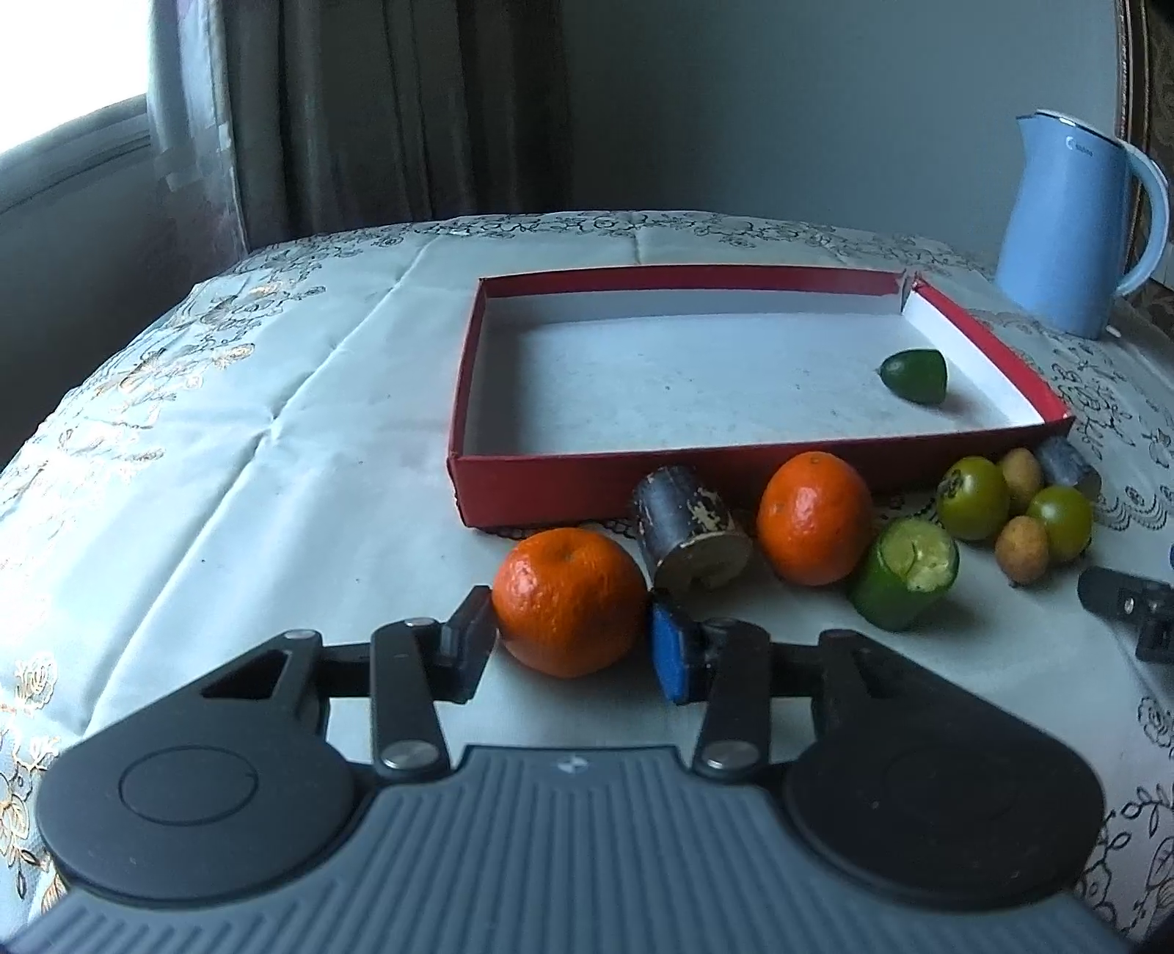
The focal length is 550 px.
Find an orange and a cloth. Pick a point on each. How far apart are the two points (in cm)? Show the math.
Orange: at (569, 591), depth: about 13.0 cm
Cloth: at (246, 478), depth: about 23.2 cm
Difference in the image plane: about 15.9 cm
Depth difference = 23.2 - 13.0 = 10.2 cm
Straight-line distance = sqrt(difference in the image plane^2 + depth difference^2) = sqrt(15.9^2 + 10.2^2) = 18.9 cm
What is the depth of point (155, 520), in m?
0.208
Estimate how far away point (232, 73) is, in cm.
45.9
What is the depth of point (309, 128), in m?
0.573
